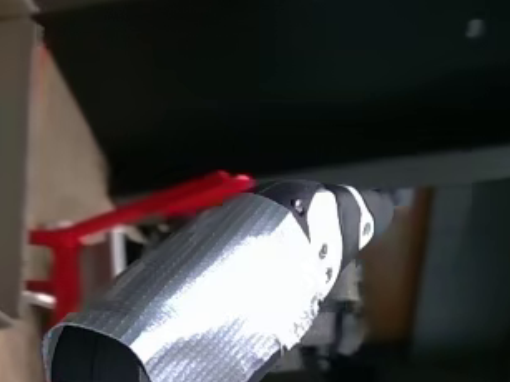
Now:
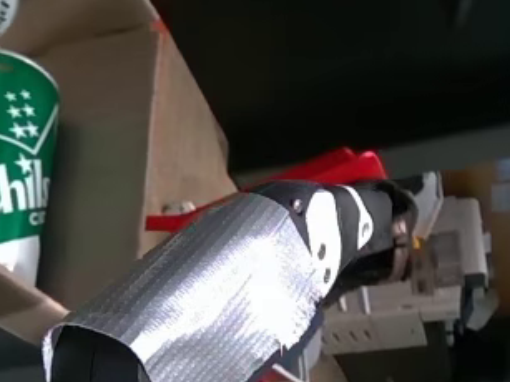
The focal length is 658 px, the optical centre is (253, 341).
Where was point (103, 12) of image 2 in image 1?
out of view
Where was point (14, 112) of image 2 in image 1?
out of view
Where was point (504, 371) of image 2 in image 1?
out of view
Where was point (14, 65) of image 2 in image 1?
out of view
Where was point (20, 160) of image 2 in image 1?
out of view
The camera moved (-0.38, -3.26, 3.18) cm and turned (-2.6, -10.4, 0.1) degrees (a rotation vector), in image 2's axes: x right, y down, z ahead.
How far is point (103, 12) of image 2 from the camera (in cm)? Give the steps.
In image 1: out of view, so can't triangulate
Depth by eye ≈ 31.8 cm
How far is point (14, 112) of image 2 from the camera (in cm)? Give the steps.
In image 1: out of view, so can't triangulate
Depth by eye ≈ 27.9 cm
